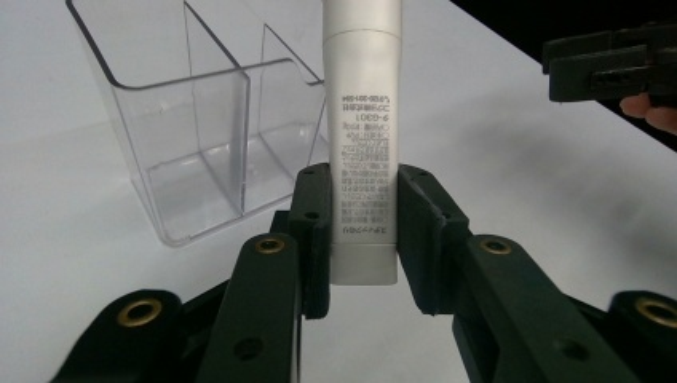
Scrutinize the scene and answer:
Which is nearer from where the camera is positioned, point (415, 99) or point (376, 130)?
point (376, 130)

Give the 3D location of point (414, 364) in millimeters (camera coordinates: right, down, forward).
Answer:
(38, 87, 174)

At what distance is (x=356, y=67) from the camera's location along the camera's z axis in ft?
0.29

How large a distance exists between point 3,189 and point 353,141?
0.20 meters

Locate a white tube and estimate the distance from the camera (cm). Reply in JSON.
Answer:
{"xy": [363, 144], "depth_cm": 9.1}

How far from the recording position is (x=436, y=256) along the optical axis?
75 mm

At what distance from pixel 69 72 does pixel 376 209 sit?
25.6 cm

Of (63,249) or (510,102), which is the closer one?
(63,249)

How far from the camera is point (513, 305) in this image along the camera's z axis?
0.05 m

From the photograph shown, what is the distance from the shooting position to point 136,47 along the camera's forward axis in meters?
0.15

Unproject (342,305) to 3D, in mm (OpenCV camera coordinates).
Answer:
(2, 61, 184)

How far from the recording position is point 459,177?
0.882 ft

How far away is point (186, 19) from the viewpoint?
0.15 metres

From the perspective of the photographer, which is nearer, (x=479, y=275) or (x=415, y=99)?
(x=479, y=275)

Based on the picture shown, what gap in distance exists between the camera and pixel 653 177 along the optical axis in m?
0.34

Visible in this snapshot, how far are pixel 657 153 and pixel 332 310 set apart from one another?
0.41 metres

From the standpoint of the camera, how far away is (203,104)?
4.80 inches

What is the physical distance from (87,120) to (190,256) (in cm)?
11.9
